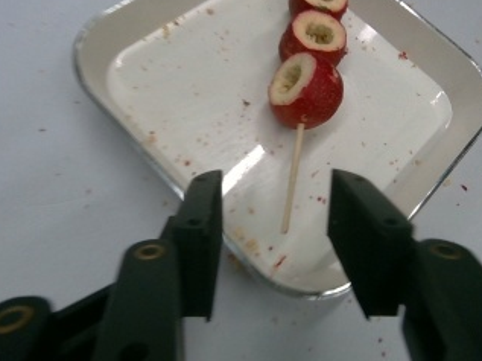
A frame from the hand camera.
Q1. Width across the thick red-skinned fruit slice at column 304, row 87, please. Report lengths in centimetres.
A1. 2.9 centimetres

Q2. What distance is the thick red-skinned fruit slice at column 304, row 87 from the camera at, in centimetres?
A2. 12.8 centimetres

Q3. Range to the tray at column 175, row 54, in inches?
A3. 6.2 inches

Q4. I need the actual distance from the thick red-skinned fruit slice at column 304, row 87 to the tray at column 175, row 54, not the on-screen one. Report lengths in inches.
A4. 2.7 inches

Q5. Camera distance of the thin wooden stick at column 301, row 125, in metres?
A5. 0.134 metres

